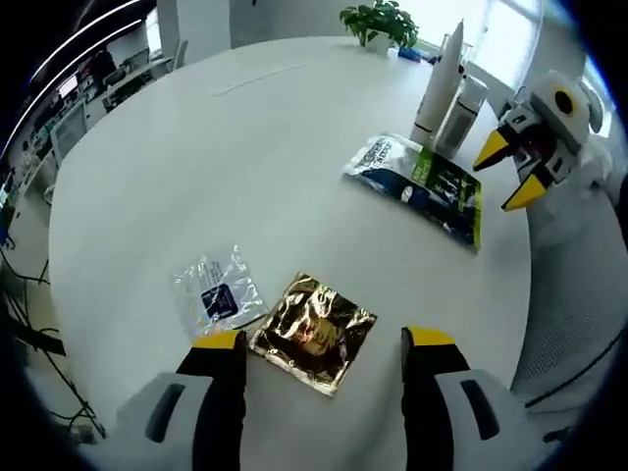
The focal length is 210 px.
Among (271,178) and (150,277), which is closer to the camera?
(150,277)

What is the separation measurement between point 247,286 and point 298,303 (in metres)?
0.037

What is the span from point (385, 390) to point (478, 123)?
59.2 cm

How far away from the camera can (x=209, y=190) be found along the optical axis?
0.174 m

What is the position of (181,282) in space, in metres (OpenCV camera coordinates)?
(-0.104, 0.035, 0.131)

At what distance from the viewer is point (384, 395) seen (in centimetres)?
10.4

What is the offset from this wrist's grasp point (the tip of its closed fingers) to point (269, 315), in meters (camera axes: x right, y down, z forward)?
(-0.030, 0.001, 0.003)

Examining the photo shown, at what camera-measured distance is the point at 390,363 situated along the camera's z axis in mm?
116

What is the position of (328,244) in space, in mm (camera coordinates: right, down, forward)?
(7, 6, 156)

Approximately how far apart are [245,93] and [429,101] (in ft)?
0.972

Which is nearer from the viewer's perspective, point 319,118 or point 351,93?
point 319,118

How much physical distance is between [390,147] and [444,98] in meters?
0.093

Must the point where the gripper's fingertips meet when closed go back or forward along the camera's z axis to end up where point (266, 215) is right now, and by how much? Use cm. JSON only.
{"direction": "forward", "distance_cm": 4.1}

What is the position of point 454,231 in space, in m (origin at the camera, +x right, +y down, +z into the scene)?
(0.129, -0.005, 0.167)

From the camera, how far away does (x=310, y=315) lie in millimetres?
129

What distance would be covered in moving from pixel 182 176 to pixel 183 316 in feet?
0.482

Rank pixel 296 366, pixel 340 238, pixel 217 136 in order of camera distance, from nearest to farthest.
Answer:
1. pixel 296 366
2. pixel 340 238
3. pixel 217 136

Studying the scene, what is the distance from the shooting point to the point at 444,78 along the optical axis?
0.138 m

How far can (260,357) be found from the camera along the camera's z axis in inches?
4.47

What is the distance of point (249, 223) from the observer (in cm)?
16.0

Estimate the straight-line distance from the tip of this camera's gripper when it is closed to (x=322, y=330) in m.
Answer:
0.011

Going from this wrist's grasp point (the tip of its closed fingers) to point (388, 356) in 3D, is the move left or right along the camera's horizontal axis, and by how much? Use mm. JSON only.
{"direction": "right", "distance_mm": 50}

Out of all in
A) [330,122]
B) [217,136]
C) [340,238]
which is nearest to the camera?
[340,238]

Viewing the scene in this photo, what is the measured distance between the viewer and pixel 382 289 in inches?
5.58

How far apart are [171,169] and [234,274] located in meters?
0.160

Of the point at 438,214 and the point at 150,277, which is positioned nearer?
the point at 150,277

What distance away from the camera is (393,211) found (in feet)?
0.579
